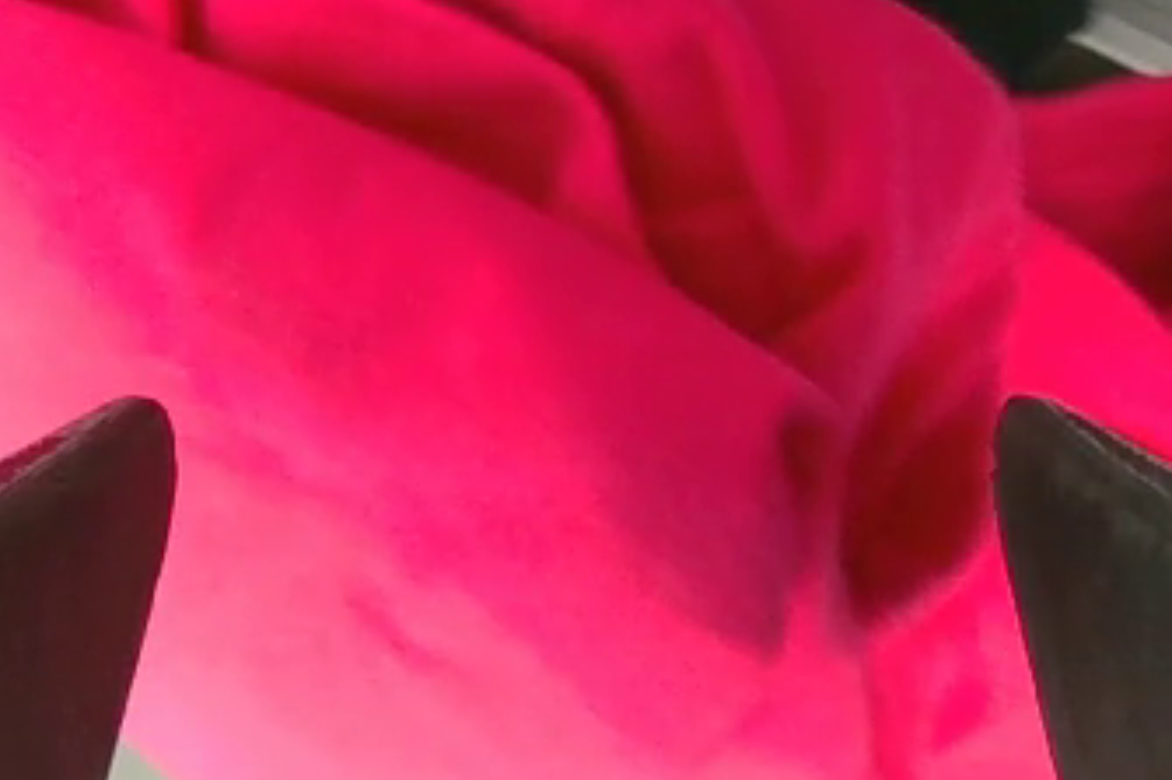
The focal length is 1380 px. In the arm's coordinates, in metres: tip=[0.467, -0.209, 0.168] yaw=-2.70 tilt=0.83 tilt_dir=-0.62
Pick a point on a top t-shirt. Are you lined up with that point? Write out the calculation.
Top t-shirt: at (442, 302)
Where the gripper would land if lowered straight down: (581, 428)
Gap right in the picture ≈ -0.014 m
Gap up in the picture ≈ 0.013 m
Picture right, in the arm's axes = (cos(yaw), sin(yaw)) = (cos(-2.70), sin(-2.70)) = (-0.904, -0.427)
Picture up, in the arm's axes = (-sin(yaw), cos(yaw)) = (0.427, -0.904)
Move = gap right × picture right + gap up × picture up = -0.014 × (-0.904, -0.427) + 0.013 × (0.427, -0.904) = (0.018, -0.006) m
Target = tip + move = (0.467, -0.209) + (0.018, -0.006) = (0.485, -0.215) m
Length of the move = √(0.018² + (-0.006)²) = 0.019 m
Lined up (within 0.02 m)? 0.019 < 0.02, so yes
